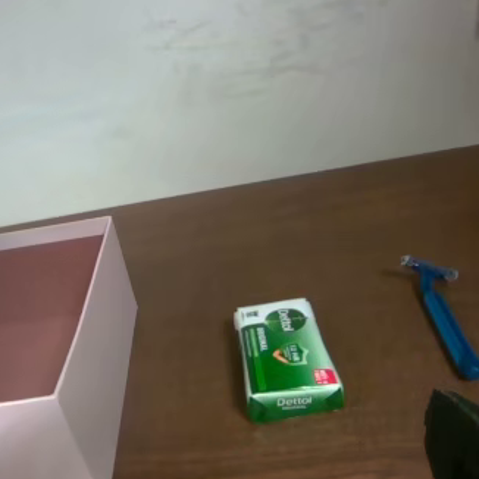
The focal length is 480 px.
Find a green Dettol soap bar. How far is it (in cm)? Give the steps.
Position in the image: (291, 378)
Edges: (243, 366), (326, 353)
Apparent size = sqrt((326 - 243)^2 + (366 - 353)^2) = 84 px
Physical size: about 5.2 cm
Distance from the camera = focal length * physical size / apparent size = 480 * 5.2 / 84 = 29.7 cm
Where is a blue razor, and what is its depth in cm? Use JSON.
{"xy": [467, 365], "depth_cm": 29.3}
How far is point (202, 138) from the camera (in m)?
0.601
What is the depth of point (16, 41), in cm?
54.9
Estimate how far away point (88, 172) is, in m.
0.625
